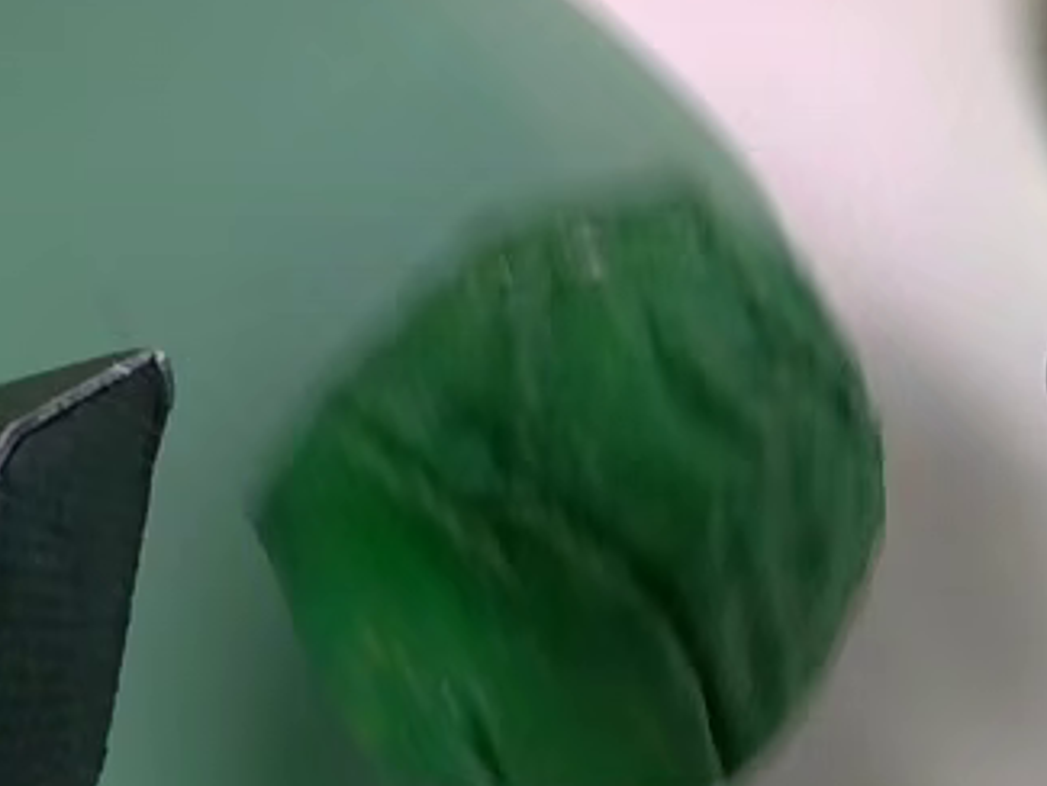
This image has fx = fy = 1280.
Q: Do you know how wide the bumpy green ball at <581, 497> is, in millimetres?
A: Approximately 53 mm
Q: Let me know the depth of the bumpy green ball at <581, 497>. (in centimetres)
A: Approximately 9.5 cm
